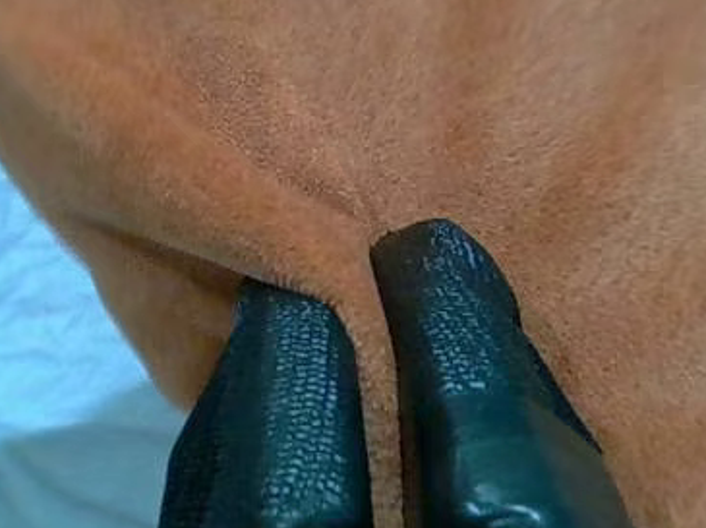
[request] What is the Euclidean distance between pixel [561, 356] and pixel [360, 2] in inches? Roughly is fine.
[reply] 2 inches.
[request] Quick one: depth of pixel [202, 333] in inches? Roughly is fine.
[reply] 4 inches.
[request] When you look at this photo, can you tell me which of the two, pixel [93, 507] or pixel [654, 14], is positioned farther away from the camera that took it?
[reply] Pixel [93, 507].
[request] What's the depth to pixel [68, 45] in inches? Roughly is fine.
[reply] 4 inches.
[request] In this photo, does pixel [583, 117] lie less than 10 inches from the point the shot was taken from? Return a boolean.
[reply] True
